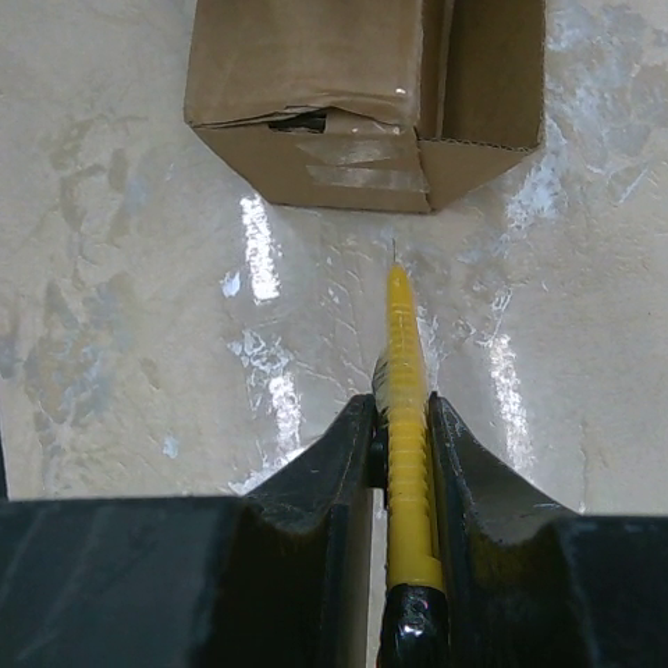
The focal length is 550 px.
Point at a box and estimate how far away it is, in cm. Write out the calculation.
Pixel: (375, 105)
Opposite edges: (185, 106), (542, 106)
Size in the image = 542 - 185 = 357 px
True size ~ 10.4 cm
Distance = focal length * true size / size in the image = 550 * 10.4 / 357 = 16.0 cm
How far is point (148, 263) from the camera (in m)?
0.230
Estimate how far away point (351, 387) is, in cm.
22.1
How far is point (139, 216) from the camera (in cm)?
23.3
